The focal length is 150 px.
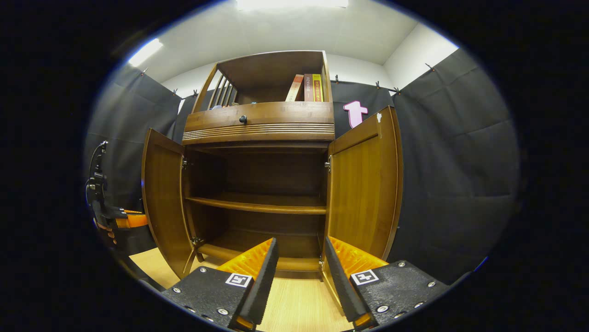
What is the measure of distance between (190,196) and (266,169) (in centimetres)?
46.0

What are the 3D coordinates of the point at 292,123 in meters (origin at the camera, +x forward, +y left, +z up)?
(0.439, 0.010, 0.163)

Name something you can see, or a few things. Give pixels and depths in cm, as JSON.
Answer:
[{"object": "small dark round knob", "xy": [243, 119], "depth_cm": 42.7}, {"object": "single wooden shelf", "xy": [257, 205], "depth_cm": 51.7}, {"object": "brown wooden double-door shoe cabinet", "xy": [260, 184], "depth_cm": 84.7}]

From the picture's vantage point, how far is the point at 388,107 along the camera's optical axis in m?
0.151

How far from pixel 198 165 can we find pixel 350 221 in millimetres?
653

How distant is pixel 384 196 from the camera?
6.72 inches

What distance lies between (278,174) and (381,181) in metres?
0.699

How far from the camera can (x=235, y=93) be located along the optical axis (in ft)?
2.913

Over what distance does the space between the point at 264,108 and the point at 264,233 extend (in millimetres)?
817

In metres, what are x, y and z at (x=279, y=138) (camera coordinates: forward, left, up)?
(0.435, 0.049, 0.107)

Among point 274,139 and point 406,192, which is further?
point 406,192

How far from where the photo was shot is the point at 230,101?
891 mm

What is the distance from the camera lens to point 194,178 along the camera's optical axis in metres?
0.548

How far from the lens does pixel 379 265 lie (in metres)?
0.074

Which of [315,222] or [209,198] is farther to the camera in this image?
[315,222]

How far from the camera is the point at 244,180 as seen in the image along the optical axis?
0.855m

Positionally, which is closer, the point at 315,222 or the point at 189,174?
the point at 189,174

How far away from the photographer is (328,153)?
45.3cm
